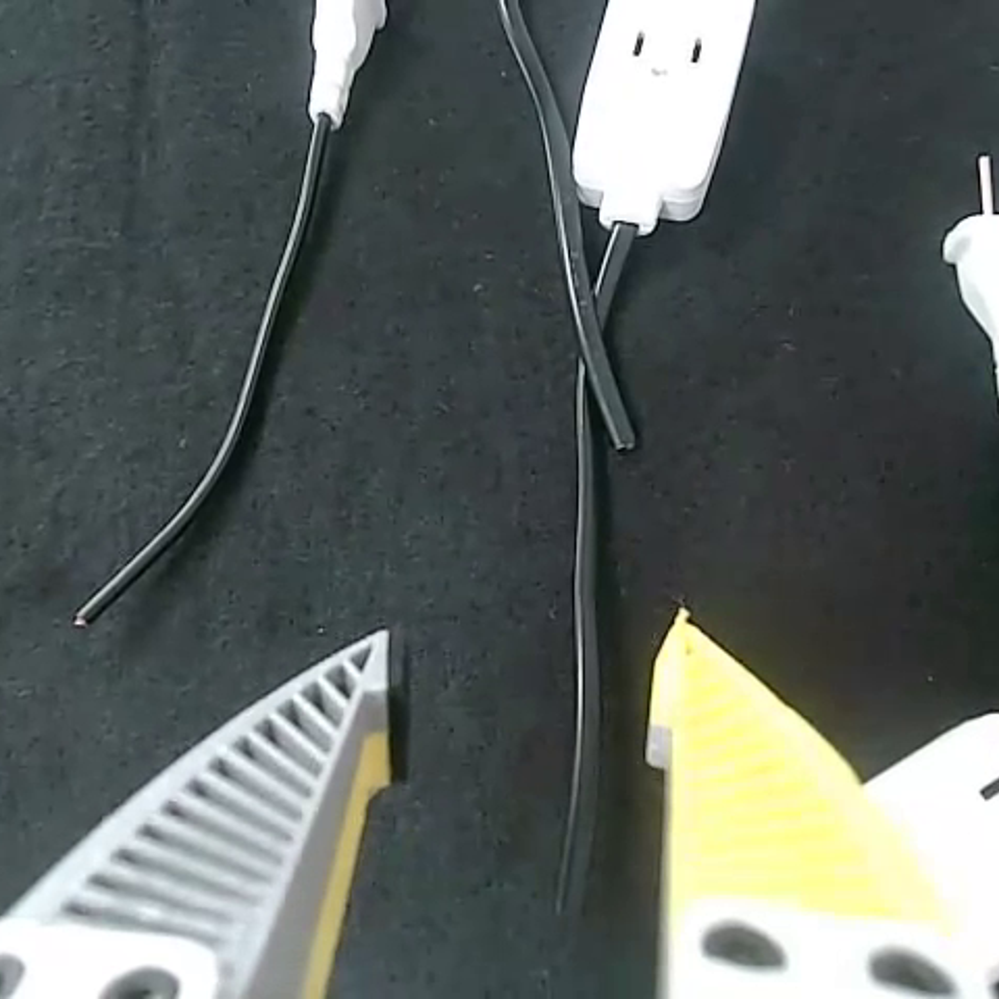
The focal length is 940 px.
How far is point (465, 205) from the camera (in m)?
0.216
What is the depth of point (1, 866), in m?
0.180
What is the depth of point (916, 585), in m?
0.175
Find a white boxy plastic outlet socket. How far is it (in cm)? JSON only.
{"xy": [664, 67], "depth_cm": 19.7}
